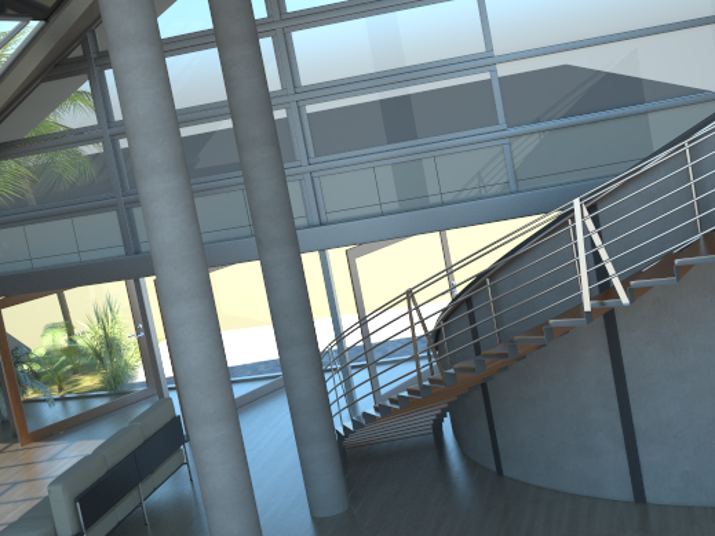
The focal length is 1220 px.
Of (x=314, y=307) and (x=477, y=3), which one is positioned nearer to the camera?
(x=477, y=3)

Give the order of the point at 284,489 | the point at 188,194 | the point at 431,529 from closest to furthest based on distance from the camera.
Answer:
1. the point at 188,194
2. the point at 431,529
3. the point at 284,489

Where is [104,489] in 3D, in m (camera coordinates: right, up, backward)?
(-2.33, -2.04, -11.42)

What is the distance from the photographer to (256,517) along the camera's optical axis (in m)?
9.20

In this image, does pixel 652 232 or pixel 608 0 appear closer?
pixel 652 232

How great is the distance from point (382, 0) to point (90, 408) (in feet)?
23.3

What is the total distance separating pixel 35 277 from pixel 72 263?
58 centimetres

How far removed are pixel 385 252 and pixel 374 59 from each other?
2.39m

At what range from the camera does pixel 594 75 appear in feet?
46.8

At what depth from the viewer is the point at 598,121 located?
47.0 feet

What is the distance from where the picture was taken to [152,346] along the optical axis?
1597 centimetres

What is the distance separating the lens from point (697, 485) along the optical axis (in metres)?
9.85

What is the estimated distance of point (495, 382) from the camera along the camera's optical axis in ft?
37.0

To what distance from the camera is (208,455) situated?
899cm

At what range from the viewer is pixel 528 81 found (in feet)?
47.1

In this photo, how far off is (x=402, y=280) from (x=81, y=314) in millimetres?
4760

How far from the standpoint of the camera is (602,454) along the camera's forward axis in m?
10.4

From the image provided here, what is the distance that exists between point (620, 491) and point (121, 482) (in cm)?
469

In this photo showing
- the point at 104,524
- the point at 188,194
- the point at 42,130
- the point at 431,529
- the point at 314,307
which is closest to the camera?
the point at 188,194

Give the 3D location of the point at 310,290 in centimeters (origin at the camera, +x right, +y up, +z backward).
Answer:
(-95, -45, -2509)

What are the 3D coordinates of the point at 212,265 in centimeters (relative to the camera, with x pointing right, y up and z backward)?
(-179, 4, -1524)

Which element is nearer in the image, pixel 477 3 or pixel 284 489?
pixel 284 489

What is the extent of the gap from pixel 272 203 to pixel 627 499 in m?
4.02
